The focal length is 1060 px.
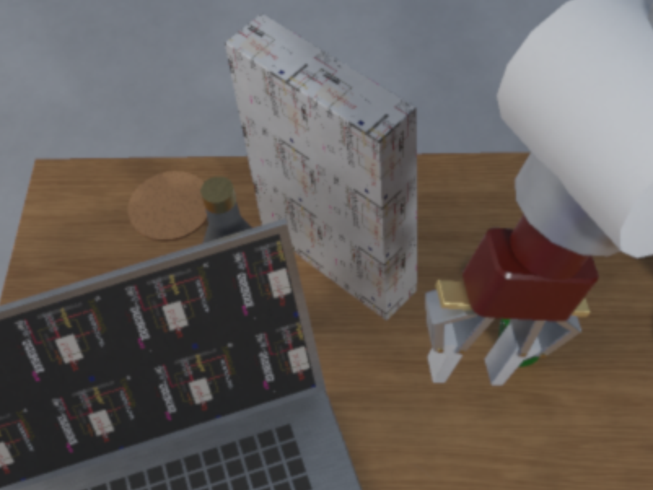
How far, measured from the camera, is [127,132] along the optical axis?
2.551 m

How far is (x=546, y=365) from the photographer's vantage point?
1.088 meters

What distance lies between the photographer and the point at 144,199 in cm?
123.9

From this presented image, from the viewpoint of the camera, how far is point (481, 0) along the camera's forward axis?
8.909 feet

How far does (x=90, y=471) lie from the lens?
1041 millimetres

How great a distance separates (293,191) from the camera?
3.529 feet

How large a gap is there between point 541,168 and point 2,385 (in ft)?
1.879

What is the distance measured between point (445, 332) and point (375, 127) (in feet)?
0.763

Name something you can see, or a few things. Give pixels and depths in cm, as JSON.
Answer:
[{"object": "laptop", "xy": [163, 453], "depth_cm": 104.7}, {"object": "box", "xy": [329, 161], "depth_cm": 97.5}, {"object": "coaster", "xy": [168, 205], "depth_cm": 123.1}]

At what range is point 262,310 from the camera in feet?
3.251

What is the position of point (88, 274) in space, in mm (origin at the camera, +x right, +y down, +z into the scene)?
(-269, 33, 1189)

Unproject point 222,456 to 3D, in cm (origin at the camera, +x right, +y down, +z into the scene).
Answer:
(-10.3, 20.8, 104.1)

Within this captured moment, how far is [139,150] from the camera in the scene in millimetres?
2516
